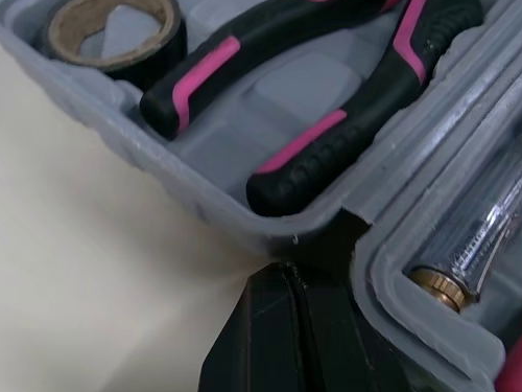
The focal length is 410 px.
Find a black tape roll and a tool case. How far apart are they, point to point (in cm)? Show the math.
Black tape roll: pixel (81, 17), depth ≈ 12.7 cm
Tool case: pixel (511, 64), depth ≈ 10.9 cm
Difference in the image plane ≈ 12.4 cm
Depth difference = 12.7 - 10.9 = 1.8 cm
Straight-line distance = sqrt(difference in the image plane^2 + depth difference^2) = sqrt(12.4^2 + 1.8^2) = 12.5 cm
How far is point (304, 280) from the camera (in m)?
0.09
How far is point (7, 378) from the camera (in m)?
0.09
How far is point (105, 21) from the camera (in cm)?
12.7
